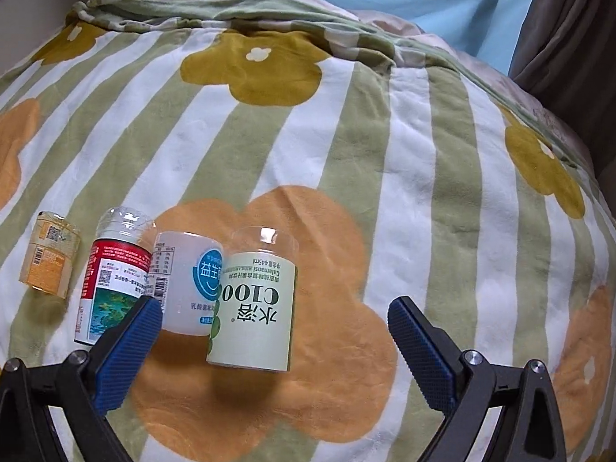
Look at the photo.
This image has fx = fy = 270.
How far does the camera sit from the white cup at column 189, row 283? I need it in cm. Leave out the unit. 19
Before I do anything, I need to know how wide the green-label cup at column 255, row 301 is. I need it in cm. Leave out the unit. 6
The green-label cup at column 255, row 301 vs the bed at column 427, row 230, which is nearer the lens? green-label cup
